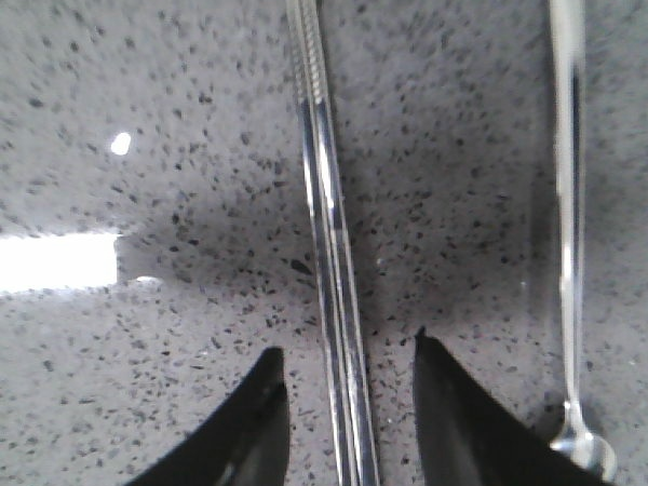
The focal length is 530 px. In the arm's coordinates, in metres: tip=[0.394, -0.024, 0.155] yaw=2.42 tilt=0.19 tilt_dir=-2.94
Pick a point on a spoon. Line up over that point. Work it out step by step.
Spoon: at (577, 442)
Spot straight below the gripper: (337, 317)
Gap right in the image ≈ 0.080 m
Gap up in the image ≈ -0.051 m
Image right, in the arm's axes = (cos(yaw), sin(yaw)) = (cos(2.42), sin(2.42)) = (-0.751, 0.661)
Image up, in the arm's axes = (-sin(yaw), cos(yaw)) = (-0.661, -0.751)
Move = gap right × image right + gap up × image up = 0.080 × (-0.751, 0.661) + (-0.051) × (-0.661, -0.751) = (-0.026, 0.091) m
Goal = tip + move = (0.394, -0.024) + (-0.026, 0.091) = (0.368, 0.067) m
Distance to move = √((-0.026)² + 0.091²) = 0.095 m
Lined up before the move (within 0.02 m)? 0.095 ≥ 0.02, so no
